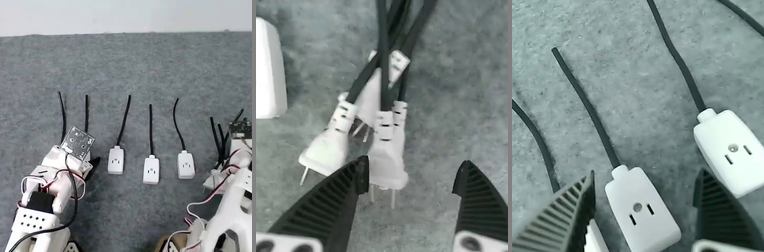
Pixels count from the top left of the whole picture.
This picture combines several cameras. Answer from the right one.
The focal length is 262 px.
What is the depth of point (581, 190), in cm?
10.8
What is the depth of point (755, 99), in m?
0.19
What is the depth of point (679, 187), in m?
0.18
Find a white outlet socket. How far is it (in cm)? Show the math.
Location: (642, 212)
Opposite edges: (613, 169), (661, 250)
Size in the image = sqrt((661 - 613)^2 + (250 - 169)^2) = 94 px
Physical size: about 5.8 cm
Depth = focal length * physical size / size in the image = 262 * 5.8 / 94 = 16.2 cm
